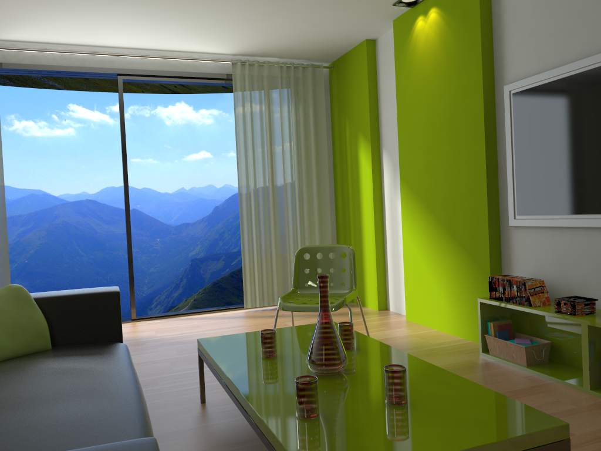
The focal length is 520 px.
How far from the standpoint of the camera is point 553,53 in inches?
123

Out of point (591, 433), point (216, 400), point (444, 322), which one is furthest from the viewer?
point (444, 322)

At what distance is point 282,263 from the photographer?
5544mm

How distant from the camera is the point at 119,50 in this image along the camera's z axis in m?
4.99

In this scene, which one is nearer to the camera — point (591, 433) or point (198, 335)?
point (591, 433)

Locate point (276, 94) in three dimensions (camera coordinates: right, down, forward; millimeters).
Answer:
(-257, -1380, 5500)

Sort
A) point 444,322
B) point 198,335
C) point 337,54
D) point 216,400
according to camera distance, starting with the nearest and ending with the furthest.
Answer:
point 216,400, point 444,322, point 198,335, point 337,54

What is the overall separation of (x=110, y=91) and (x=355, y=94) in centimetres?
731

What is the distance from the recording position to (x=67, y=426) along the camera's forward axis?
5.35ft

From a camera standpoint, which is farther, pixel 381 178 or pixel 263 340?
pixel 381 178

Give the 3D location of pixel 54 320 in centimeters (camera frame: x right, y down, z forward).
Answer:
(-130, 51, 276)

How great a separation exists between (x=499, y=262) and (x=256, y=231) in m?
2.58

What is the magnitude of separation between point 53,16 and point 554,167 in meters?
3.82

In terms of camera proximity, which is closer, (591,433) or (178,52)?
(591,433)

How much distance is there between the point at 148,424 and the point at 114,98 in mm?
10308

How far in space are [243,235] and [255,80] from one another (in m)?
1.62

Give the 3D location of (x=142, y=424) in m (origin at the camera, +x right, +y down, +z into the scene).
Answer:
(-0.51, 0.65, 1.69)

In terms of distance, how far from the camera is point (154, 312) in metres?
11.2

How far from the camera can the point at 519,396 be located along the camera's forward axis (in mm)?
2689

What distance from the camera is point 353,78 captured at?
17.4ft

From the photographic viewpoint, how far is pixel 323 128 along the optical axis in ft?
18.6

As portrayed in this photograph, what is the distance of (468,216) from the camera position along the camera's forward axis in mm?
3762

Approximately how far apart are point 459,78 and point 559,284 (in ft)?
5.25
